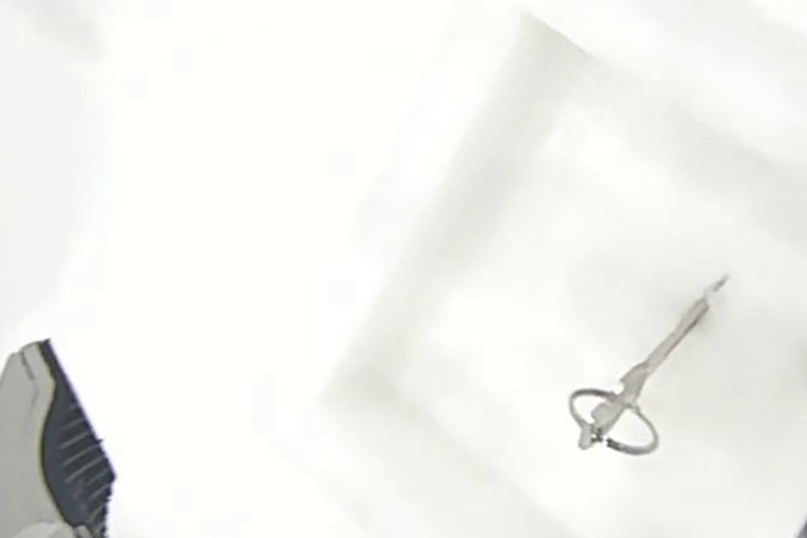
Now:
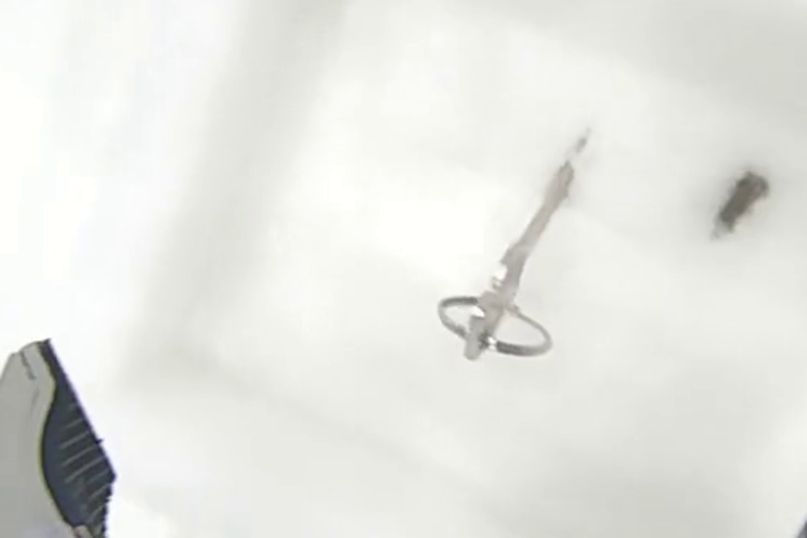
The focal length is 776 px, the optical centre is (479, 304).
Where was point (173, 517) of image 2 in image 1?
[345, 509]
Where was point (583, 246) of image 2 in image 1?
[703, 370]
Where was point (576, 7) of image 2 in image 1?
[734, 175]
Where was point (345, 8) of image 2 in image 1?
[545, 141]
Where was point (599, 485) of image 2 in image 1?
out of view
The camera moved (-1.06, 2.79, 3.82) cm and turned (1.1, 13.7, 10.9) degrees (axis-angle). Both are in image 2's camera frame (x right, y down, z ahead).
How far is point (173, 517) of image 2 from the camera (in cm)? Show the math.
Same point in image 1: (345, 509)
Lens distortion: small
Corrected for the turn = (345, 509) rotated by (-1.1, -13.7, -10.9) degrees = (189, 581)
Disparity in y = 581 − 517 = 64 px
Pixels from centre = 581 − 304 = 277 px
Depth = (focal length × move down − pixels from centre × move ahead) / disparity = (776 × 2.79 − 277 × 3.82) / 64 = (2165.04 − 1058.14) / 64 = 1106.9 / 64 = 17.3 cm
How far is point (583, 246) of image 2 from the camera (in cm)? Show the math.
Same point in image 1: (703, 370)
Lens distortion: small
Corrected for the turn = (703, 370) rotated by (-1.1, -13.7, -10.9) degrees = (522, 357)
Disparity in y = 357 − 246 = 111 px
Pixels from centre = 357 − 304 = 53 px
Depth = (focal length × move down − pixels from centre × move ahead) / disparity = (776 × 2.79 − 53 × 3.82) / 111 = (2165.04 − 202.46) / 111 = 1962.58 / 111 = 17.7 cm
